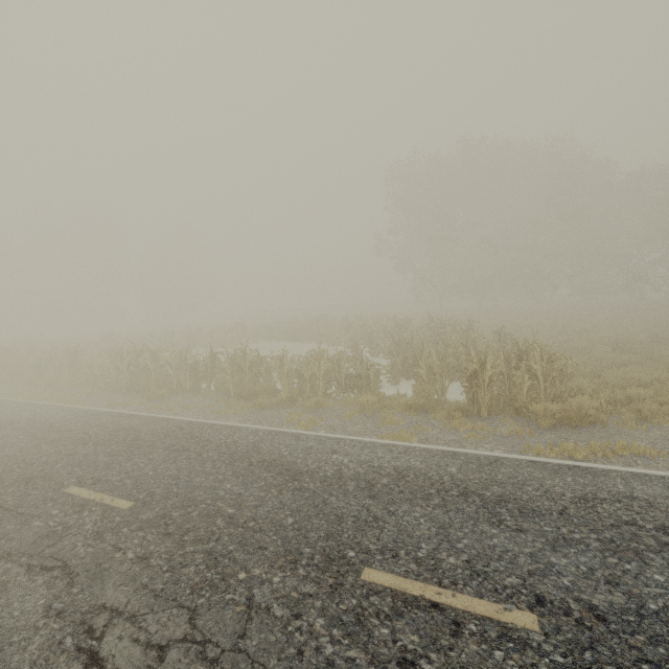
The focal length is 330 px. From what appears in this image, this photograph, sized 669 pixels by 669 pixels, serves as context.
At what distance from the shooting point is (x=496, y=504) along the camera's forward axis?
4969mm

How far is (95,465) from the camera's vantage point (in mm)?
7148

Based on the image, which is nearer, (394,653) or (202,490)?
(394,653)

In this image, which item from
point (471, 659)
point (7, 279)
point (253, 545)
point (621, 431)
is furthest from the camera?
point (7, 279)

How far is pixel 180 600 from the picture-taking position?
12.3ft

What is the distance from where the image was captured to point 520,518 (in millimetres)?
4617

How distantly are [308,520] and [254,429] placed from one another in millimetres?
4220

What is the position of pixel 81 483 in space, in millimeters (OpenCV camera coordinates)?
(-4881, 2868, 6441)

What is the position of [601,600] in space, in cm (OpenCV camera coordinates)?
(269, 268, 337)

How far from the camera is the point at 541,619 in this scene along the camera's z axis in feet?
10.6

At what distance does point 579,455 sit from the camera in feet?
21.6

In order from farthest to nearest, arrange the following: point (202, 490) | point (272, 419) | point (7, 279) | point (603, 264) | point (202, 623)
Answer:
point (7, 279)
point (603, 264)
point (272, 419)
point (202, 490)
point (202, 623)

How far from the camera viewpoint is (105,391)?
1462cm

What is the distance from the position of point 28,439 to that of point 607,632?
12.2 m

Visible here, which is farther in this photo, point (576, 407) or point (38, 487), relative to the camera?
point (576, 407)

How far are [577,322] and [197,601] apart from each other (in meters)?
24.4

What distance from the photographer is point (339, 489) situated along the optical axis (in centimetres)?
562

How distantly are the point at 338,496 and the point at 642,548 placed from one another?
12.7 ft

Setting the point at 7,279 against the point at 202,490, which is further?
the point at 7,279

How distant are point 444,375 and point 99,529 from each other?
940 cm

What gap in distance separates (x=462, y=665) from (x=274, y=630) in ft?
5.78

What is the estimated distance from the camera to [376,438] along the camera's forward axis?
26.1 feet

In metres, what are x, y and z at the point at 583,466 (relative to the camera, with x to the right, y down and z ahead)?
(4.40, 2.34, 5.91)
